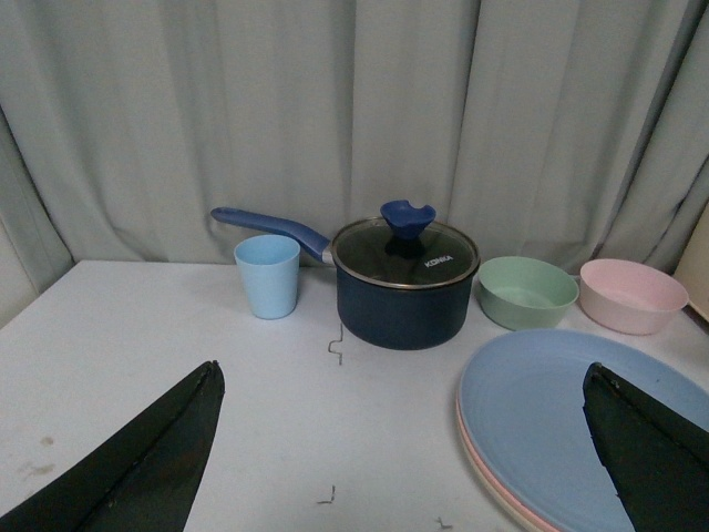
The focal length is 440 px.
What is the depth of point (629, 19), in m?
0.46
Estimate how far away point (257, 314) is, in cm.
54.4
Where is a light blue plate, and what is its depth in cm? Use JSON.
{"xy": [521, 398], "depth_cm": 42.6}
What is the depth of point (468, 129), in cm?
51.0
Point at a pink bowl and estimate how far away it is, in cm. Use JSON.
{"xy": [646, 294], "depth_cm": 58.0}
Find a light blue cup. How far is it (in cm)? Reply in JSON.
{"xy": [259, 274], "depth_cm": 49.8}
